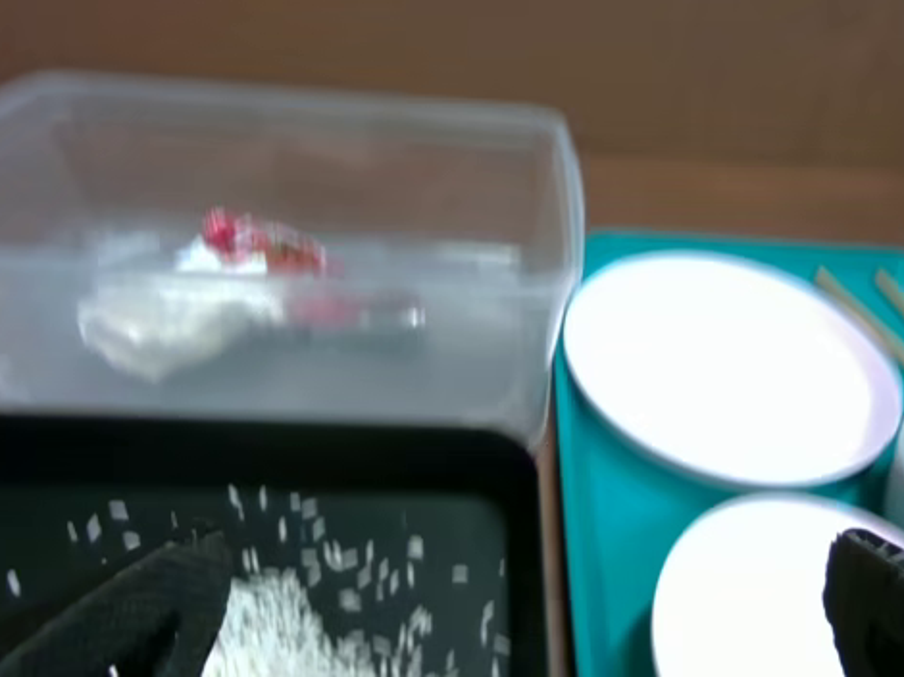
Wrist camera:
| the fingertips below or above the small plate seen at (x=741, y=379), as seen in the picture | Below. |
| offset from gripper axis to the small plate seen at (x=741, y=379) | Right 121 millimetres / down 110 millimetres. |
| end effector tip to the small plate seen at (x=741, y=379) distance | 291 millimetres. |
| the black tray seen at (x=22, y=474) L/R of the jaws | Left. |
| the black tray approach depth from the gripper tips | 139 millimetres. |
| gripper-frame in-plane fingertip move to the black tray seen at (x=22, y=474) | Left 217 millimetres / down 98 millimetres. |
